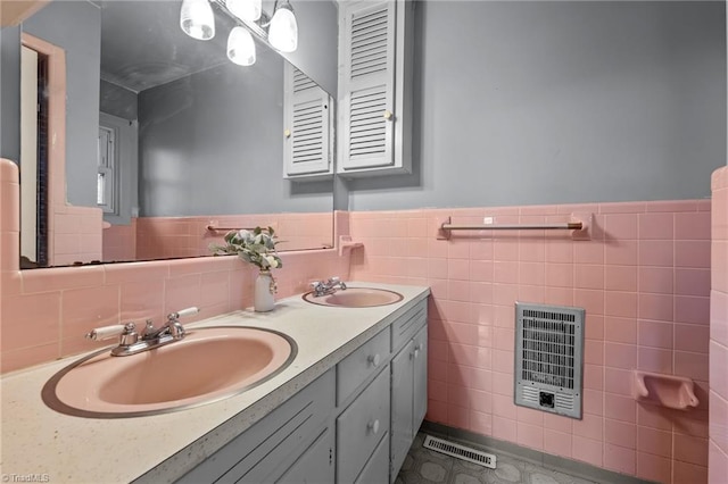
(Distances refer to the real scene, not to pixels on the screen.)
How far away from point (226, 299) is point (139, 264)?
300 mm

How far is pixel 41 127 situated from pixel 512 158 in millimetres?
1668

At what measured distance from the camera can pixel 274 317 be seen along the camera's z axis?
3.23 feet

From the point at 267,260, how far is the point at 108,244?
435mm

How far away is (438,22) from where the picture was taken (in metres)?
1.63

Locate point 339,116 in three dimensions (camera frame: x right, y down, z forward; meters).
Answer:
(-0.15, -0.75, 1.76)

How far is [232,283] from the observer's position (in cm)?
104

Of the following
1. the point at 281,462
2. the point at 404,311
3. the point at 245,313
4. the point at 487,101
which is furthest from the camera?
the point at 487,101

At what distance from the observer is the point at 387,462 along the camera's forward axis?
109 centimetres

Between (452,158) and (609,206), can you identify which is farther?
(452,158)

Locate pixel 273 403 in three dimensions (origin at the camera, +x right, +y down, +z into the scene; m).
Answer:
(-0.16, 0.28, 0.52)

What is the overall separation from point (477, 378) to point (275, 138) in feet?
5.16

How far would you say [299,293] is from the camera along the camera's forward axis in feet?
4.59

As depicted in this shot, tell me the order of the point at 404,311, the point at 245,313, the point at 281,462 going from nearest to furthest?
the point at 281,462
the point at 245,313
the point at 404,311

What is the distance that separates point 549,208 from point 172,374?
155 cm

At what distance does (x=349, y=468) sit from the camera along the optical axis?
2.68 feet

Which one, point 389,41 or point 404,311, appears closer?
point 404,311

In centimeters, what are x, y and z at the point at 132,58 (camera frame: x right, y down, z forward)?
(-67, -53, 85)

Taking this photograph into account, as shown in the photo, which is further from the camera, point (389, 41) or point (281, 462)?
point (389, 41)

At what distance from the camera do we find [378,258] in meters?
1.73

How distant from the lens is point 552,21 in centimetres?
140

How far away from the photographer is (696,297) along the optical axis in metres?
1.14

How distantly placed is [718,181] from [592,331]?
840mm
